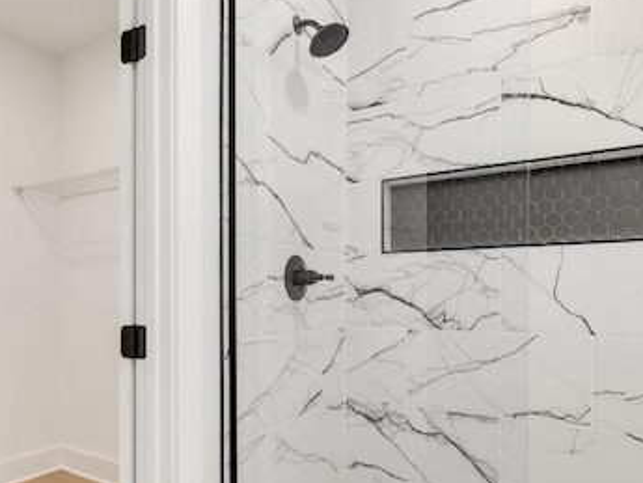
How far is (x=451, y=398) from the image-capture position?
1.30 metres

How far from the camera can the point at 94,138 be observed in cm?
292

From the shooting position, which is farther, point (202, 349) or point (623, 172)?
point (623, 172)

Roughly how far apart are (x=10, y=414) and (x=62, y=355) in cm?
43

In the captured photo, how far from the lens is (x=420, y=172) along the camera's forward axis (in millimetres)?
1369

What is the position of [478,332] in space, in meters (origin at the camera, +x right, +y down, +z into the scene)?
(0.37, 0.23, 1.28)

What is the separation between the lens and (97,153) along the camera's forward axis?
289 centimetres

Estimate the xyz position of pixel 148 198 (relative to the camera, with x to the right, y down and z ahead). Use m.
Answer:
(-0.42, -0.10, 1.22)

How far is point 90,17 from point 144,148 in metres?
1.98

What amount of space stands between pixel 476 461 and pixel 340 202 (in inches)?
30.2

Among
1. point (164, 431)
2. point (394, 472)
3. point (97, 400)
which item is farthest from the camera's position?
point (97, 400)

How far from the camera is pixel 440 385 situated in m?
1.32

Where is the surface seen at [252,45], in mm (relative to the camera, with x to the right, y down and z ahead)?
(-200, -531, 1461)

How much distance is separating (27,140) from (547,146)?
2.69 meters

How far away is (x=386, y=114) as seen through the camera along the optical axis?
148 cm

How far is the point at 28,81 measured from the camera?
9.65ft

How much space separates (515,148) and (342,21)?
2.32 feet

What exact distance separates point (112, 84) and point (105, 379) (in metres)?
1.66

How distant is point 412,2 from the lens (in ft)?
5.25

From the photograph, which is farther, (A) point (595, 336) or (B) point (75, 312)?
(B) point (75, 312)

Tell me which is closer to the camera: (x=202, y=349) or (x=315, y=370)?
(x=202, y=349)

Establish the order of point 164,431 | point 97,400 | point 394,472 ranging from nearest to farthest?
point 164,431, point 394,472, point 97,400

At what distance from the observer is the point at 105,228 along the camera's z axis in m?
2.81
